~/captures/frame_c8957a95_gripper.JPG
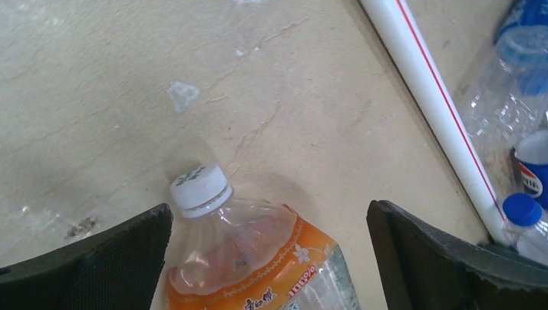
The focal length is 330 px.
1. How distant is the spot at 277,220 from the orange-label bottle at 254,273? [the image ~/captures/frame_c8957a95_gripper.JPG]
3.6 centimetres
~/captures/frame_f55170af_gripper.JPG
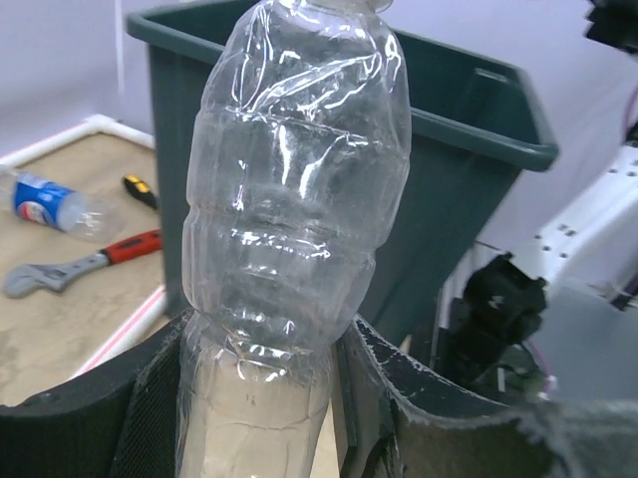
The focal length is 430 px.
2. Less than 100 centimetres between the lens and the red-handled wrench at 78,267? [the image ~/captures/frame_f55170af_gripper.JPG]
Yes
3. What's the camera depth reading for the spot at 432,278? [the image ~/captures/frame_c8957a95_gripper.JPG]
8.5 centimetres
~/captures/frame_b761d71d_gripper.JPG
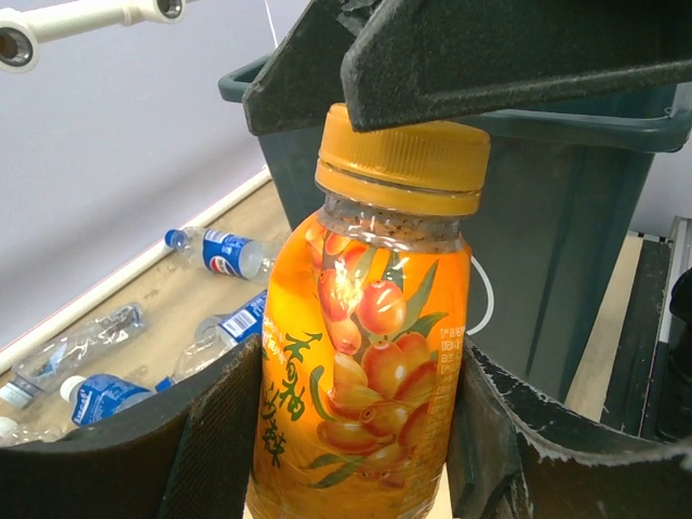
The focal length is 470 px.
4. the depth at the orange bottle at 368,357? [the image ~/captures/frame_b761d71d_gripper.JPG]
10.0 centimetres
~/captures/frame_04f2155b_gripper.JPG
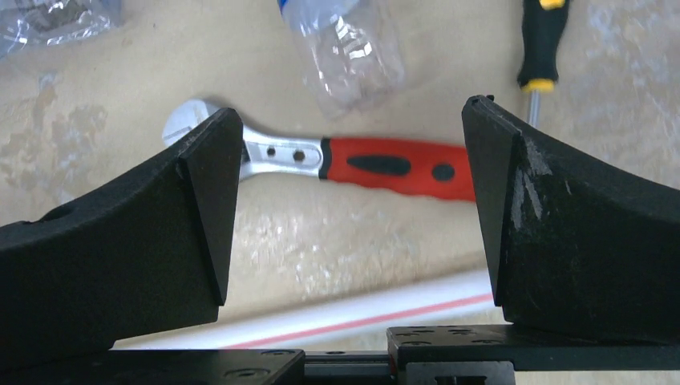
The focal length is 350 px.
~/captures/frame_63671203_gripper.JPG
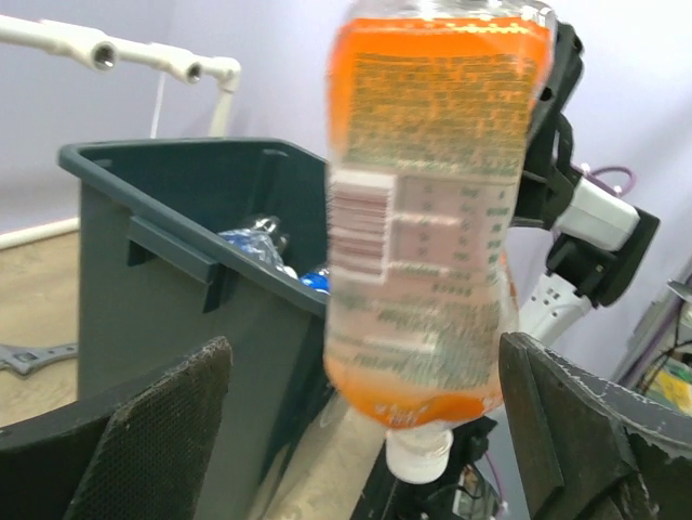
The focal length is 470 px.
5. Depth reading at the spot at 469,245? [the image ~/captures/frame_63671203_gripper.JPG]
15.1 centimetres
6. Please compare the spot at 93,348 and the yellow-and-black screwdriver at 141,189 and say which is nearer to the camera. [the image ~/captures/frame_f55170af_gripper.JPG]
The spot at 93,348
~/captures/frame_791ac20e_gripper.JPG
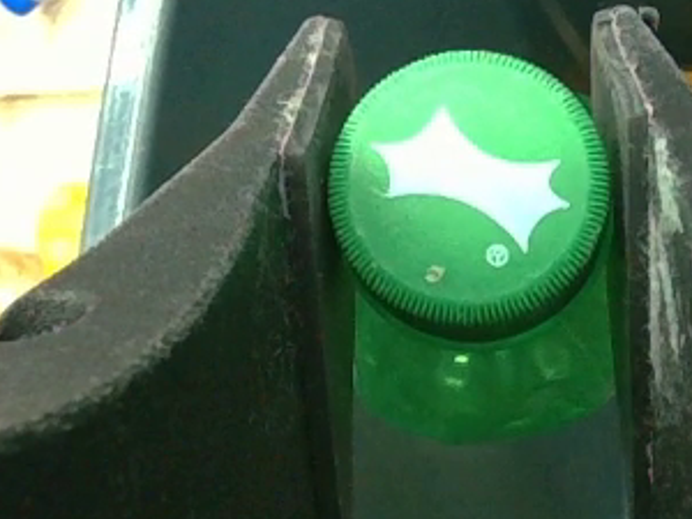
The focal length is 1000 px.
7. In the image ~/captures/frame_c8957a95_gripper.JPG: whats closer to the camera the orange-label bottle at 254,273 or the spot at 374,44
The orange-label bottle at 254,273
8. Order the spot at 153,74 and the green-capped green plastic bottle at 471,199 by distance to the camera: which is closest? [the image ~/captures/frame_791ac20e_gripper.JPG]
The green-capped green plastic bottle at 471,199
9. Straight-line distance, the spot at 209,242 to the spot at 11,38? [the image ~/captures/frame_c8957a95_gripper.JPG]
14.0 centimetres
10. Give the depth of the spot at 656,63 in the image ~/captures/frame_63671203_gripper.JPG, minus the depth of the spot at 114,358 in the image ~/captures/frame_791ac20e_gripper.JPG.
56.4 centimetres
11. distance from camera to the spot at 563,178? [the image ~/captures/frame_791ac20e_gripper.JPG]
11.1 centimetres
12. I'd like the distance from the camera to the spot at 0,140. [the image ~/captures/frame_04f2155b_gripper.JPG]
30.0 centimetres
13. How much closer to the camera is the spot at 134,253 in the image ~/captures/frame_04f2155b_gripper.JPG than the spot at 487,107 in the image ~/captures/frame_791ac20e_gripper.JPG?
3.6 centimetres
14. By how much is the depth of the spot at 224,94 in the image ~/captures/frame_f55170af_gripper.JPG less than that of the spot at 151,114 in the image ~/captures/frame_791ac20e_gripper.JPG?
10.6 centimetres
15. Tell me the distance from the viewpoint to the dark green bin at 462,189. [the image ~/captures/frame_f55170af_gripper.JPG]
29.9 centimetres
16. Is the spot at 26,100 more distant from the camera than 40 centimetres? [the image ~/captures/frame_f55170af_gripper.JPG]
Yes
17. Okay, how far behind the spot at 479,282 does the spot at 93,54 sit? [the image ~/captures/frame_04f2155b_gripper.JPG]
7.3 centimetres
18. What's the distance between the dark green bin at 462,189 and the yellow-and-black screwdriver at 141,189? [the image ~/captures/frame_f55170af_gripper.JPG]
54.9 centimetres
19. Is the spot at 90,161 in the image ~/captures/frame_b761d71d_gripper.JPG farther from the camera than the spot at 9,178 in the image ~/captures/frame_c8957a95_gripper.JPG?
Yes
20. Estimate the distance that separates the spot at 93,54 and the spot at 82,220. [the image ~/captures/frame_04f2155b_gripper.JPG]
32.2 centimetres
